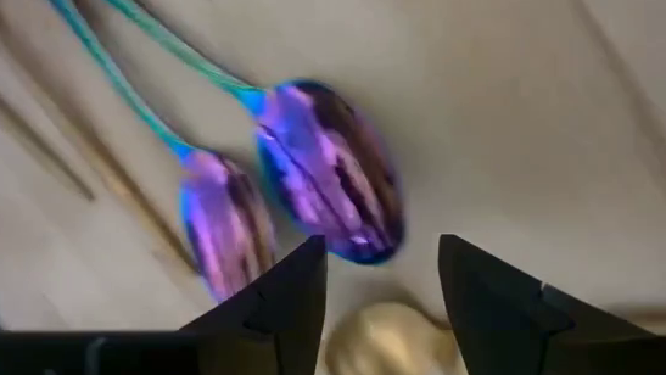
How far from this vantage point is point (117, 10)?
0.15 metres

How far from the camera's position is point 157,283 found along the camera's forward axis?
18.8 centimetres

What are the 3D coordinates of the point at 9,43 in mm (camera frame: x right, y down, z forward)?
(-137, -61, 173)

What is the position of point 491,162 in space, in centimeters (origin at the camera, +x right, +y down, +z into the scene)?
(4.7, -0.7, 11.4)

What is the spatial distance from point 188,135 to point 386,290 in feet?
0.31

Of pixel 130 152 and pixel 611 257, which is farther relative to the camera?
pixel 130 152

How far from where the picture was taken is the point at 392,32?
0.11 m

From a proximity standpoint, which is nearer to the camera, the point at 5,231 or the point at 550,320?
the point at 550,320

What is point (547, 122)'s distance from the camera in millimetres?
105

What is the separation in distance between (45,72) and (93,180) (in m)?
0.05

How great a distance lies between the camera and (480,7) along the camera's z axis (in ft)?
0.33

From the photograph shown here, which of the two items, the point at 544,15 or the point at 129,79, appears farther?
the point at 129,79

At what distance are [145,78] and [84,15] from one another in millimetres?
34

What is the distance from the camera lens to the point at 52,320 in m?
0.23

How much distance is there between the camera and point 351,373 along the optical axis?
0.15 m

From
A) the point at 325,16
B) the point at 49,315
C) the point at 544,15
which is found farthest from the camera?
the point at 49,315

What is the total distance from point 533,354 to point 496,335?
0.01 meters

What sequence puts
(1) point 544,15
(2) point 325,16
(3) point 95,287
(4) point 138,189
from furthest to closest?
(3) point 95,287, (4) point 138,189, (2) point 325,16, (1) point 544,15

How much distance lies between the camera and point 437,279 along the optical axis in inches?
5.25

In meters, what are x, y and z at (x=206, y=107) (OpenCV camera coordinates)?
(-0.046, -0.029, 0.145)

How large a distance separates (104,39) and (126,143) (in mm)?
40

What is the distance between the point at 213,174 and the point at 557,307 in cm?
11.3

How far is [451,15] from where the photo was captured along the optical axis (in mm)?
105
